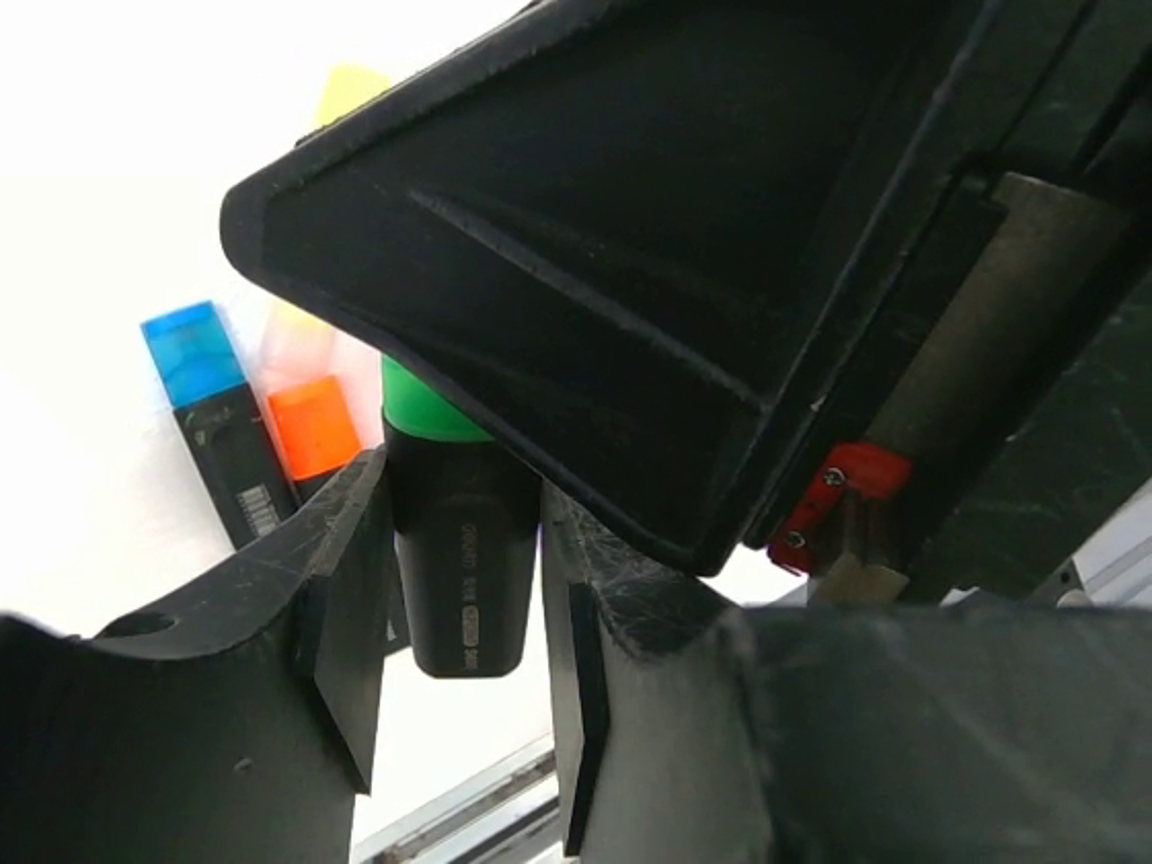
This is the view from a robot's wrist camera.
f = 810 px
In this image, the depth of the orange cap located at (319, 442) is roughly 289 mm.
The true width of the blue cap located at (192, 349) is 25 mm.
